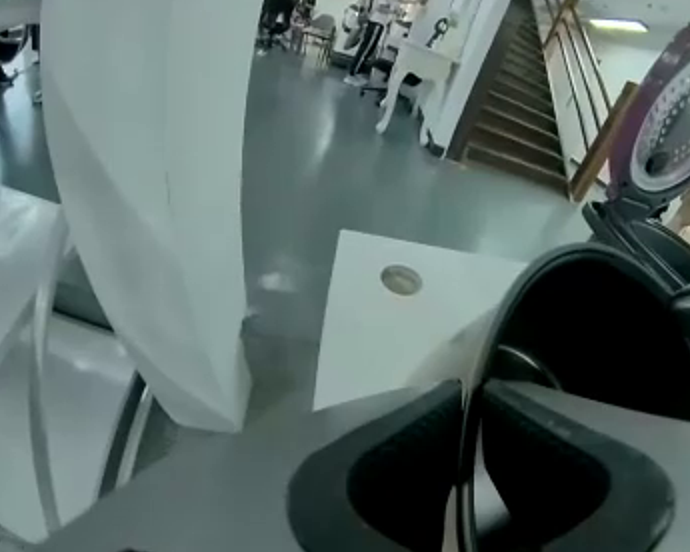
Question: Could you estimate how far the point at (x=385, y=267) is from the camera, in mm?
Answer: Approximately 425 mm.

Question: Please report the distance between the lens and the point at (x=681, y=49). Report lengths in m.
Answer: 0.131 m from the camera.

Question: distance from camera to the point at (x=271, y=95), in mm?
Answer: Roughly 2577 mm.

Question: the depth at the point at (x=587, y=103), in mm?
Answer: Maybe 2079 mm.

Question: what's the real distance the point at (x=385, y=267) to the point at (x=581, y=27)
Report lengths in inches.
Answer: ~165.5 in

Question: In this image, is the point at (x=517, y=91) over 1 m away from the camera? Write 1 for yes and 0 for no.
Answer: 1

